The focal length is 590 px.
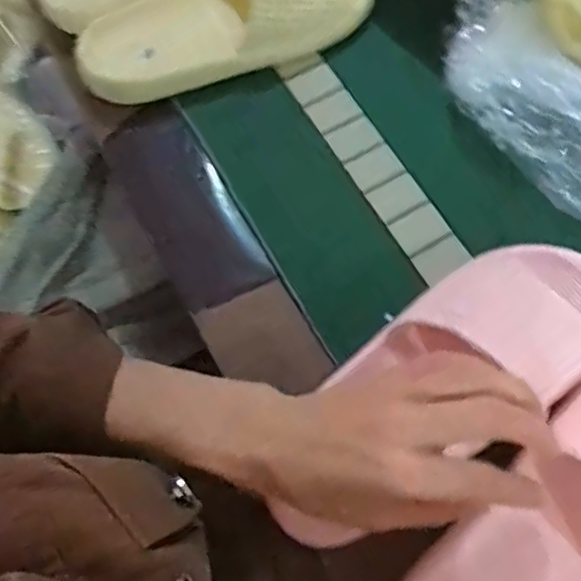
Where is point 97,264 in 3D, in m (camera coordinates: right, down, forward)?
(-0.178, -0.025, 0.583)

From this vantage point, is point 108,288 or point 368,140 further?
point 108,288

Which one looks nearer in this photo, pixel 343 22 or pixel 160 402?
pixel 160 402

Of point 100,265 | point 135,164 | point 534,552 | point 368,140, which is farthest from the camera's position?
point 100,265

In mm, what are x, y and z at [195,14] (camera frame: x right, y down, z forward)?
(-71, -210, 457)

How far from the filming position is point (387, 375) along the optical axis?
0.989ft

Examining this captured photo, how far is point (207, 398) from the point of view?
0.331m

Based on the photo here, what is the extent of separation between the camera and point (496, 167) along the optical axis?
0.497m

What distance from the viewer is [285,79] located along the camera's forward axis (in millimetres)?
490

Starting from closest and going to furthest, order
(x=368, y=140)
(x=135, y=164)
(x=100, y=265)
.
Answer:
(x=368, y=140)
(x=135, y=164)
(x=100, y=265)

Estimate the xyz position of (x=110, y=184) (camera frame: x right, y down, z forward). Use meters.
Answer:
(-0.158, -0.095, 0.551)

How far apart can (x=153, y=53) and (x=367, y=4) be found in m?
0.185

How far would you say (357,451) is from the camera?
277mm

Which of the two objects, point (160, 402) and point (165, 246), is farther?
point (165, 246)

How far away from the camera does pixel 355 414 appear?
0.284 meters

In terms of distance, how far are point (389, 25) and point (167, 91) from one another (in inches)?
7.60

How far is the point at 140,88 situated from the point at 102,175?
10.8cm

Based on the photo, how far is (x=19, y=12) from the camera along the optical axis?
0.697 m

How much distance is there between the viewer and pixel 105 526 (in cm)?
25.8

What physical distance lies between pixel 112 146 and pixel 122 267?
0.398ft

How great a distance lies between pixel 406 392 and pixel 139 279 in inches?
14.48

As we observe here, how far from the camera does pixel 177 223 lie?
1.842ft

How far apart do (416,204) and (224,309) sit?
0.161m
